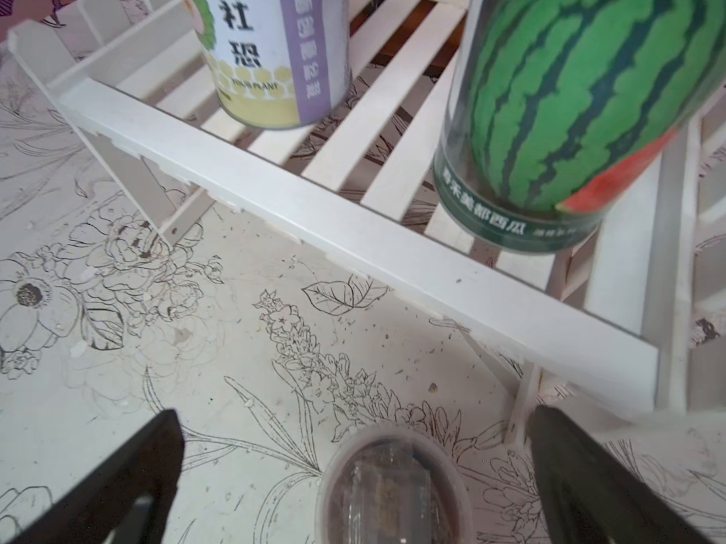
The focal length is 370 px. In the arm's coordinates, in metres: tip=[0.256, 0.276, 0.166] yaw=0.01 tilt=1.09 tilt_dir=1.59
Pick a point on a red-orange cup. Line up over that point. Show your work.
Red-orange cup: at (391, 491)
Where the gripper would land: (362, 467)
Error right in the picture ≈ 0.013 m
Error up in the picture ≈ -0.008 m
Picture right, in the arm's axes = (cos(yaw), sin(yaw)) = (cos(0.01), sin(0.01)) = (1.000, 0.010)
Picture up, in the arm's axes = (-sin(yaw), cos(yaw)) = (-0.010, 1.000)
Move = error right × picture right + error up × picture up = 0.013 × (1.000, 0.010) + (-0.008) × (-0.010, 1.000) = (0.013, -0.008) m
Goal = tip + move = (0.256, 0.276) + (0.013, -0.008) = (0.269, 0.268) m
Length of the move = √(0.013² + (-0.008)²) = 0.015 m
Already lined up (within 0.02 m)? 0.015 < 0.02, so yes
